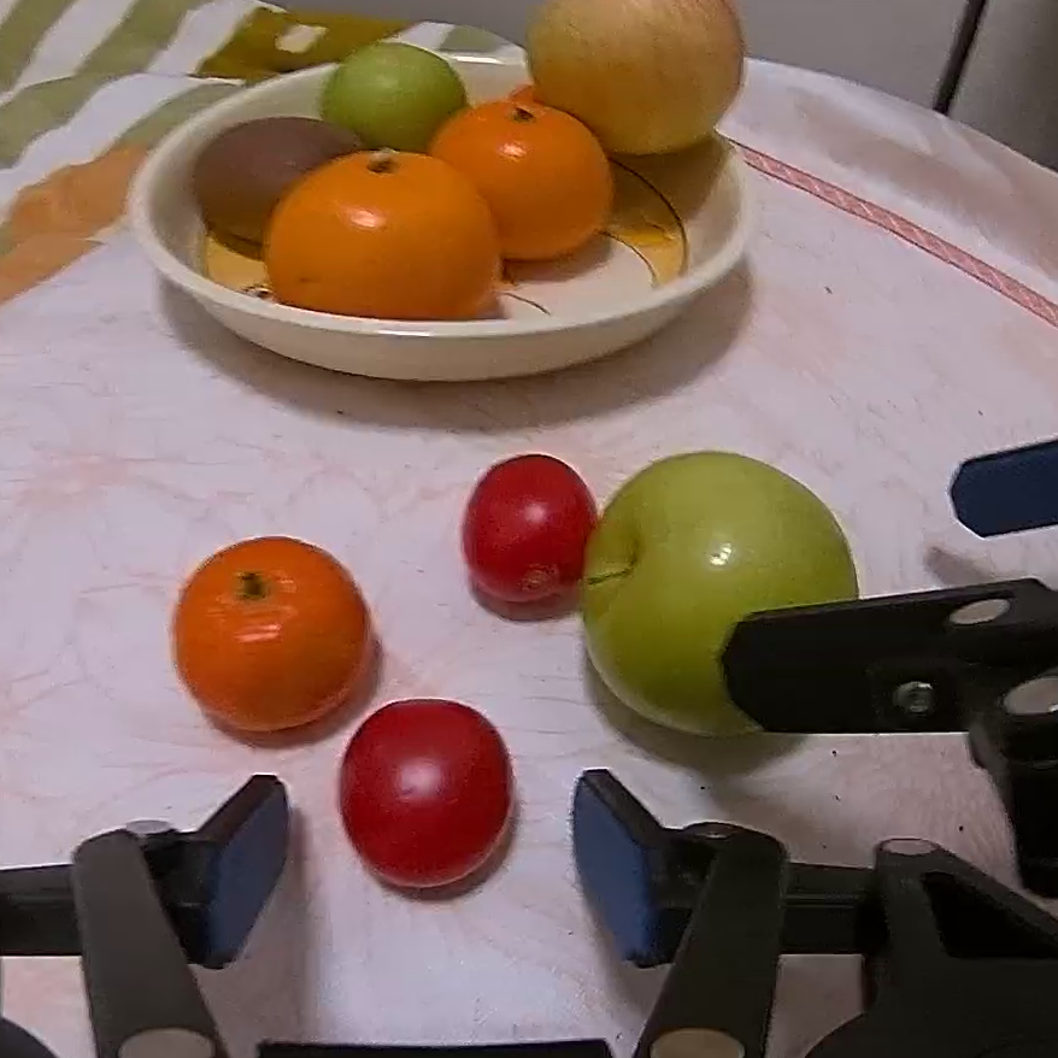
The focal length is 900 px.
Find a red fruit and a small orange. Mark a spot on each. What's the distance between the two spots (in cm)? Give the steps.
Red fruit: at (425, 810), depth ≈ 14.7 cm
Small orange: at (269, 629), depth ≈ 16.1 cm
Difference in the image plane ≈ 4.1 cm
Depth difference = 16.1 − 14.7 = 1.4 cm
Distance = √(difference in the image plane² + depth difference²) = √(4.1² + 1.4²) = 4.3 cm
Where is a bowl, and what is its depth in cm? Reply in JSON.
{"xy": [450, 346], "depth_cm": 20.4}
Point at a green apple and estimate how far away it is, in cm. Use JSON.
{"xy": [703, 563], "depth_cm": 14.9}
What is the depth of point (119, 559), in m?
0.20
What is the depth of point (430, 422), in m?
0.23
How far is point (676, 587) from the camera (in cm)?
14.9
